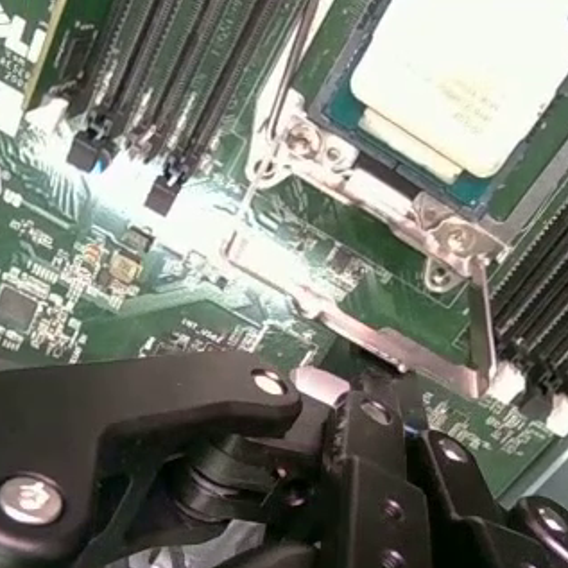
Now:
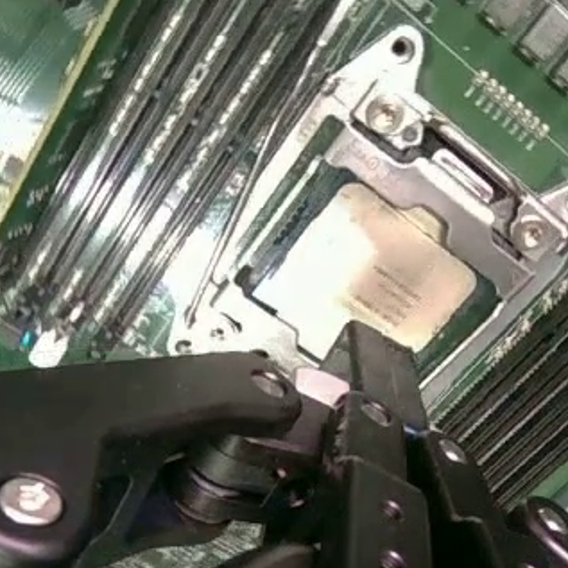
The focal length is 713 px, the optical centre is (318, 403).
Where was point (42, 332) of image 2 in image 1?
[116, 152]
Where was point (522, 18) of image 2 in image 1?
out of view
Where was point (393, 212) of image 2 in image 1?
out of view
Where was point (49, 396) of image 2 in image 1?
on the gripper
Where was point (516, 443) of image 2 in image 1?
out of view
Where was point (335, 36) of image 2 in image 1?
out of view
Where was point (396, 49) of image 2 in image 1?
out of view
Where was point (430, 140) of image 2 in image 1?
out of view
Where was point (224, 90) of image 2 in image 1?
out of view
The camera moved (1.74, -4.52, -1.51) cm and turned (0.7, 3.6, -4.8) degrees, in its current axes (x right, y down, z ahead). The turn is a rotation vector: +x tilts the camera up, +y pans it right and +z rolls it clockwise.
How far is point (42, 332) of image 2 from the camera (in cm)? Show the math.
In image 1: (116, 152)
Lens distortion: small
Corrected for the turn = (116, 152) rotated by (-0.7, -3.6, 4.8) degrees = (90, 139)
Shift in y = 139 - 332 = -193 px
Pixels from centre = 139 - 403 = -264 px
Depth = (focal length * move down - pixels from centre * move ahead) / shift = (713 * (-4.52) - (-264) * (-1.51)) / (-193) = (-3222.76 - 398.64) / (-193) = -3621.4 / (-193) = 18.8 cm
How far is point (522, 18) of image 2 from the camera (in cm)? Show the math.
In image 1: out of view, so can't triangulate
Estimated depth ≈ 15.5 cm
